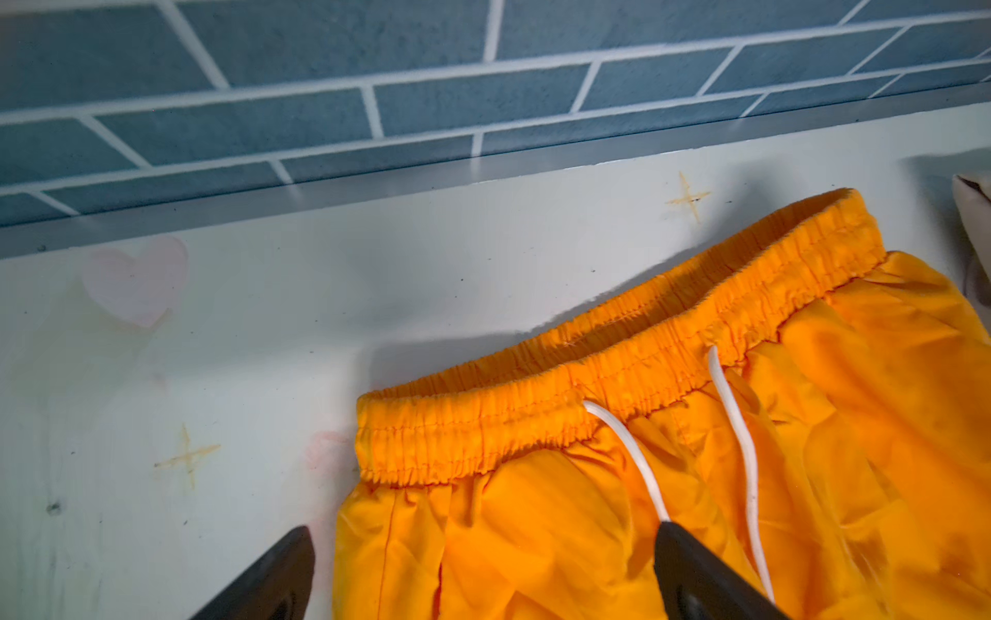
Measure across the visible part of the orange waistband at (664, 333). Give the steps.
Actual span ≈ 31.0 cm
Edges: (361, 469), (881, 237)
Apparent span = √((881 - 361)² + (469 - 237)²) = 569 px
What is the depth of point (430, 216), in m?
0.219
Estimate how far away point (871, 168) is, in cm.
26.8
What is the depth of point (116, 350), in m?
0.184
